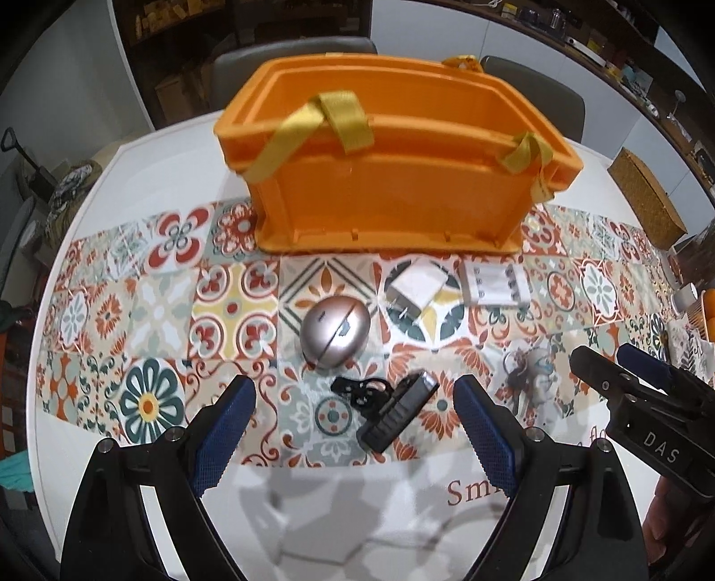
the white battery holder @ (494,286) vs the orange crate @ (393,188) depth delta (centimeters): 5.5
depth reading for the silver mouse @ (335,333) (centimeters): 20.7
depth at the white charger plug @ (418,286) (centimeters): 23.3
